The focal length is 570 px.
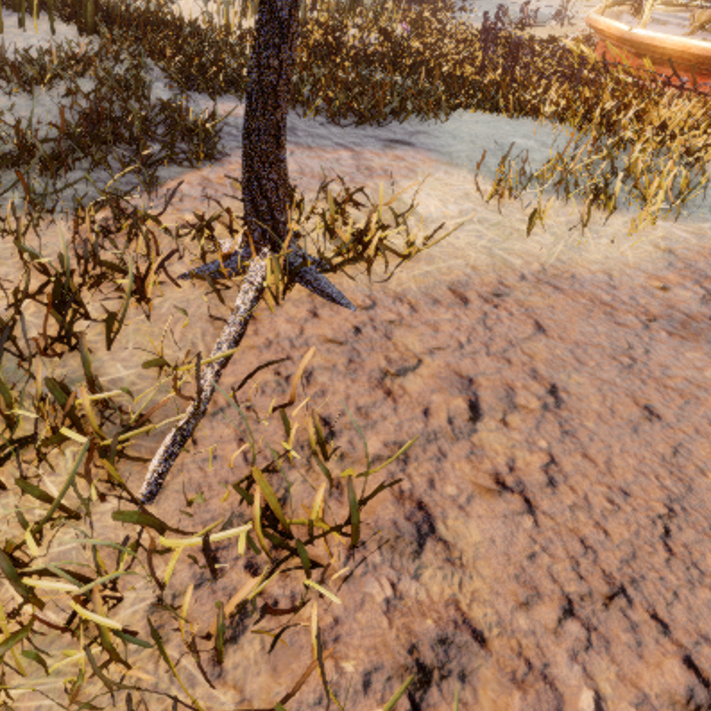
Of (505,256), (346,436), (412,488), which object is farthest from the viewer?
(505,256)

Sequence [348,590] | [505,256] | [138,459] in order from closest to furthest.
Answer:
[348,590] < [138,459] < [505,256]

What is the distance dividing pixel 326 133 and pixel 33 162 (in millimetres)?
2954

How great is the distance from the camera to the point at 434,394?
9.37 ft

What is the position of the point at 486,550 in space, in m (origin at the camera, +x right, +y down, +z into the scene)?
(0.47, 0.70, 2.23)

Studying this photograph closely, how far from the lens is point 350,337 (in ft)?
10.2

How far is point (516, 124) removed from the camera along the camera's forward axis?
656 centimetres

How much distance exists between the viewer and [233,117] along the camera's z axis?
18.8 ft

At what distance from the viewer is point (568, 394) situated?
2970mm

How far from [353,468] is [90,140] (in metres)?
3.49

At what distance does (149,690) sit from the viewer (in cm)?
160

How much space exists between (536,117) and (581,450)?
545cm

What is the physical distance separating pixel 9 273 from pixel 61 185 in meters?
1.23

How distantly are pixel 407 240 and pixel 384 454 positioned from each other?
181 cm

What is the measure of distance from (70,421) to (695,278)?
154 inches

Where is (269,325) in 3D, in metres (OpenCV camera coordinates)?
(-0.48, -0.18, 3.11)

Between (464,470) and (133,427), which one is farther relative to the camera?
(464,470)

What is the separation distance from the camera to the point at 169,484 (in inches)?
87.5

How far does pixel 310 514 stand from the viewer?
203 centimetres

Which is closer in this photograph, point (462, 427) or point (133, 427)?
point (133, 427)

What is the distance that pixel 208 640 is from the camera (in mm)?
1702

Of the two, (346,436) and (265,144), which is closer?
(346,436)

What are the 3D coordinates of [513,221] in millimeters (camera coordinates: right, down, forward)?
(1213, -1063, 4457)
